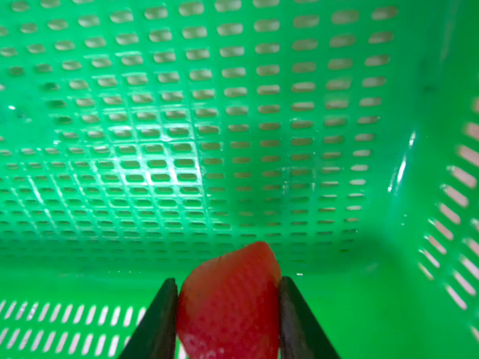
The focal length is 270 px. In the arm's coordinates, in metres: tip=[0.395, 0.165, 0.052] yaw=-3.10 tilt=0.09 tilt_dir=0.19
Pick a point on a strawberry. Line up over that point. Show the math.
Strawberry: at (228, 325)
Spot straight below the gripper: (224, 297)
Gap right in the image ~ 0.002 m
Gap up in the image ~ 0.004 m
Image right, in the arm's axes = (cos(yaw), sin(yaw)) = (cos(-3.10), sin(-3.10)) = (-0.999, -0.042)
Image up, in the arm's axes = (-sin(yaw), cos(yaw)) = (0.042, -0.999)
Move = gap right * image right + gap up * image up = 0.002 * (-0.999, -0.042) + 0.004 * (0.042, -0.999) = (-0.002, -0.004) m
Goal = tip + move = (0.395, 0.165) + (-0.002, -0.004) = (0.393, 0.161) m
Distance to move = sqrt((-0.002)**2 + (-0.004)**2) = 0.004 m
Already lined up (within 0.02 m)? 0.004 < 0.02, so yes
